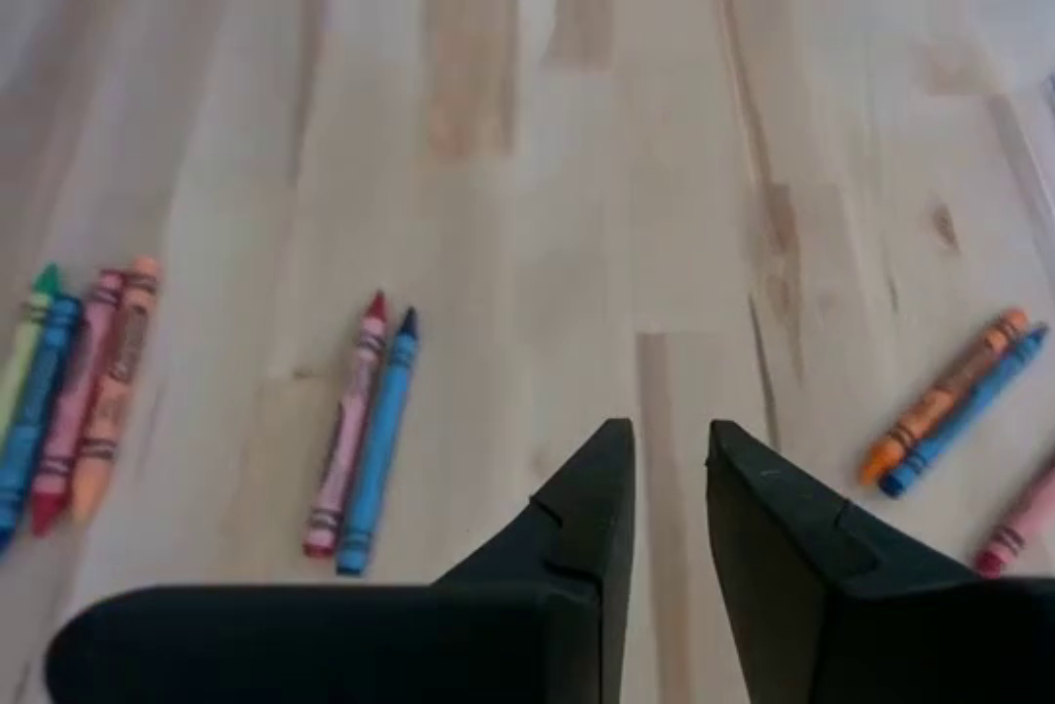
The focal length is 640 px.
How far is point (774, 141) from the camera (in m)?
0.27
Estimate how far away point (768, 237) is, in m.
0.25
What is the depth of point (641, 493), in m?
0.21
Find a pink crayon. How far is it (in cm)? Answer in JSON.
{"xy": [354, 403], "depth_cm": 21.1}
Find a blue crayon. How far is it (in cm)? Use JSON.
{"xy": [901, 478], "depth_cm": 20.8}
